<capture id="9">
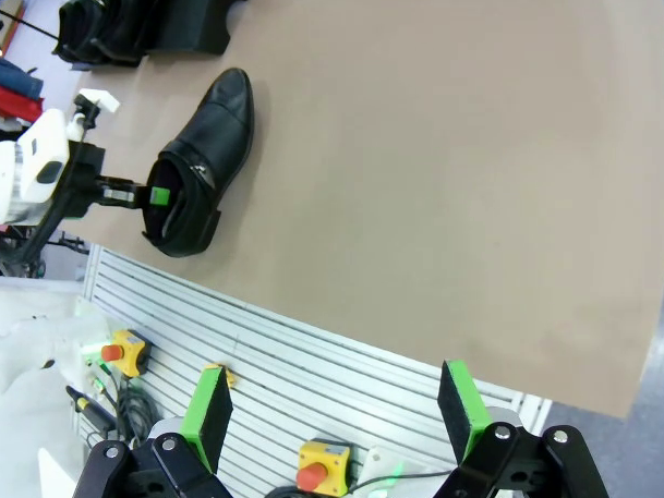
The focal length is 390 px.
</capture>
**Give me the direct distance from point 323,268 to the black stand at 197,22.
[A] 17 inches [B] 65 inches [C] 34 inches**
A

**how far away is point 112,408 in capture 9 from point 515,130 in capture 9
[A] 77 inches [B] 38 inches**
B

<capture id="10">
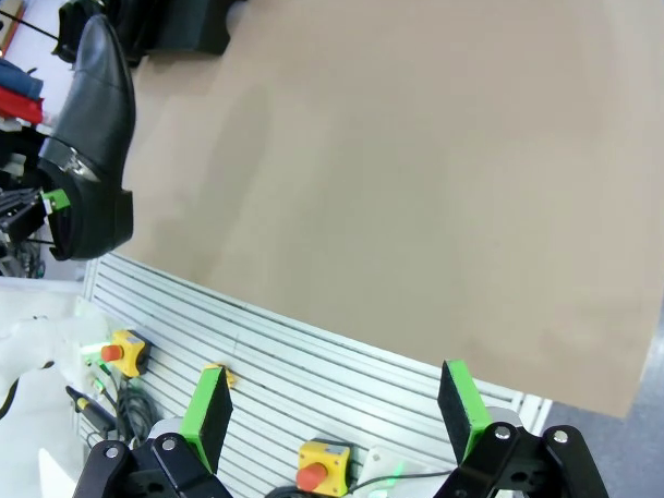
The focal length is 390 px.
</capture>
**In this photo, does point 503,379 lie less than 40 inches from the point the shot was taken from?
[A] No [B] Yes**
B

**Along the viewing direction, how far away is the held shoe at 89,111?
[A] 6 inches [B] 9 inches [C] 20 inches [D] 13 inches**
D

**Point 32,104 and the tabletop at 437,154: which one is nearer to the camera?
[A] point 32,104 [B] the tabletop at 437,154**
B

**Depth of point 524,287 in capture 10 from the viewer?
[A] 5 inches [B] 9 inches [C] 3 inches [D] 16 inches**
D

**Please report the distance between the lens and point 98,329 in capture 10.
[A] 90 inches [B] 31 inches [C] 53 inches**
B

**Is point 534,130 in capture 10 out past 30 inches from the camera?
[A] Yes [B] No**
B

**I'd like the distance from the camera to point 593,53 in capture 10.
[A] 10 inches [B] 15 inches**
B

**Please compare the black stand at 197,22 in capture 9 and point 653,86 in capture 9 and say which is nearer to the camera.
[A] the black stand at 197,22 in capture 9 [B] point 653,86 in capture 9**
B

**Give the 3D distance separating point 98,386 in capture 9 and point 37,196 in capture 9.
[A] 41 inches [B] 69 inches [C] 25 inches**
C

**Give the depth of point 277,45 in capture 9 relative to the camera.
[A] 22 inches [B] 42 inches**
A

